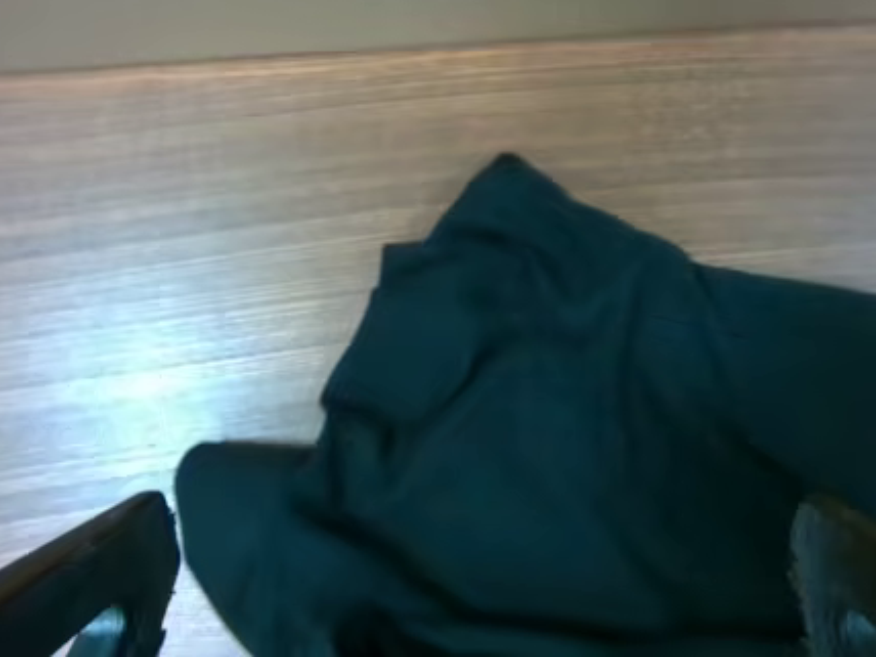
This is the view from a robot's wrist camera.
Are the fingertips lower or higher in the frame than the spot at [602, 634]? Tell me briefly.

In the frame, the fingertips appear higher than the spot at [602, 634].

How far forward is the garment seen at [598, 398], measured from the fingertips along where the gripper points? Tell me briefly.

224 mm from the fingertips.

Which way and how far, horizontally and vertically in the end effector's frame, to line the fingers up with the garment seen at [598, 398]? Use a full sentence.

It's 60 mm right and 137 mm down in the gripper's frame.

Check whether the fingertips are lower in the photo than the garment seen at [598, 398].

Yes.

